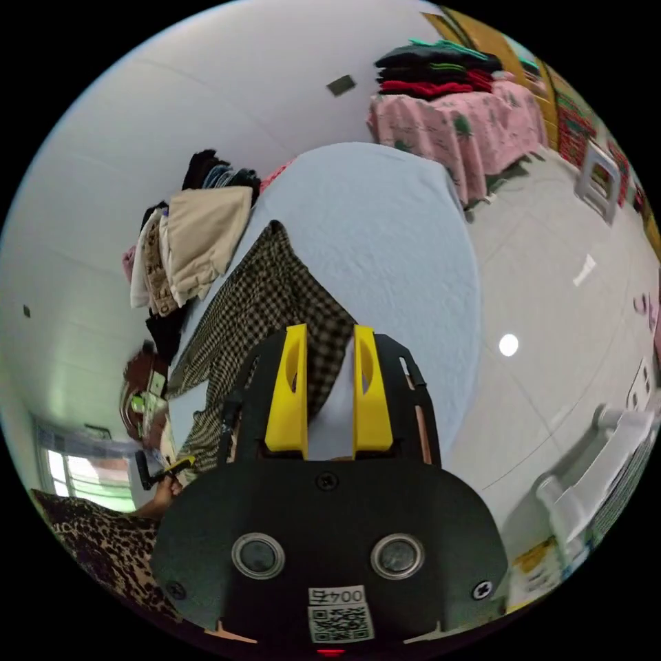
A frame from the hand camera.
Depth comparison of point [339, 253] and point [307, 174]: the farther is point [307, 174].
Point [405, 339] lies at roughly 0.25 m from the camera.
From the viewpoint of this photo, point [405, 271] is 0.27 m away.
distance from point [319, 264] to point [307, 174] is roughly 0.46 m
